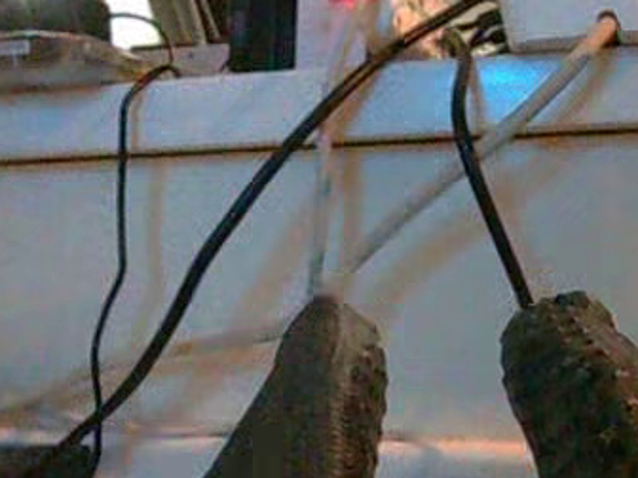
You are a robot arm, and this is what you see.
The camera is separated from point [156, 416] by 44.6 centimetres.
The direct distance between point [156, 416] and point [171, 243] works out to 10.3 centimetres.
Measured from the camera, the closer of point [171, 243] and point [561, 433] is point [561, 433].
The z-distance from the camera to point [4, 190] is 45.5 centimetres.
When point [86, 340] and point [540, 395] are compared by distance to the camera, the closer is point [540, 395].
From where the picture was taken, point [525, 403] is about 9.6 centimetres away.
